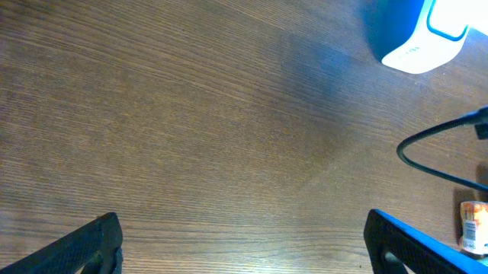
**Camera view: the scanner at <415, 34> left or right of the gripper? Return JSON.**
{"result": "right"}

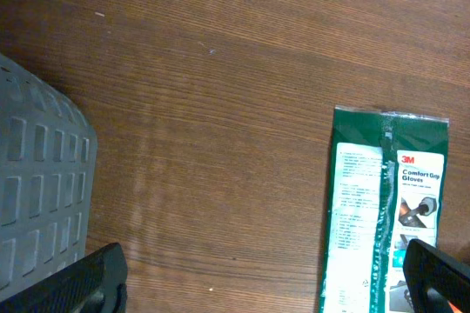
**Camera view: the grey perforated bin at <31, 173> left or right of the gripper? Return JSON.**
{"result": "left"}

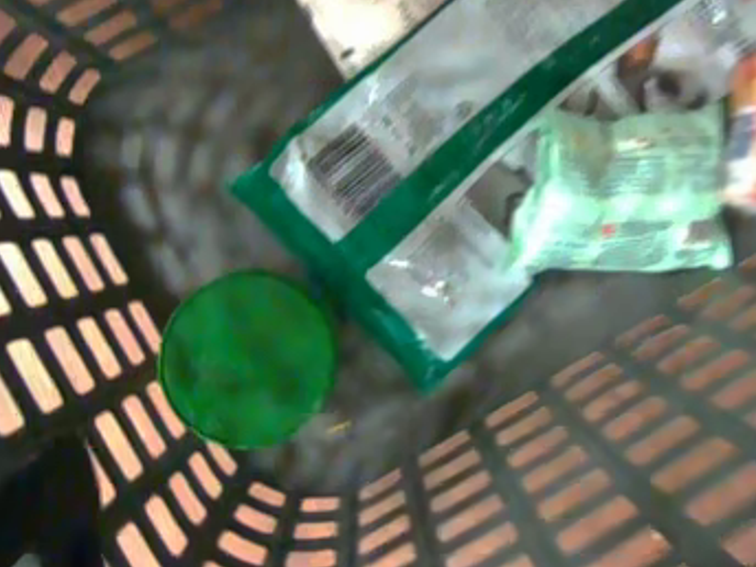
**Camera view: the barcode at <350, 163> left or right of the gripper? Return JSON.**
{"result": "left"}

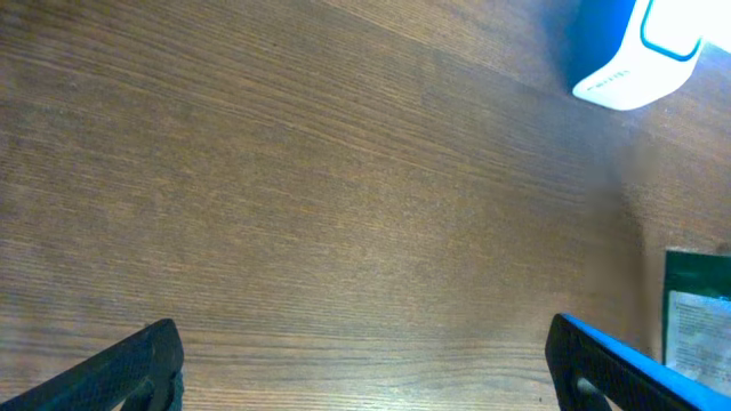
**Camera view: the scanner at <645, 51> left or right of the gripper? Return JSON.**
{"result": "right"}

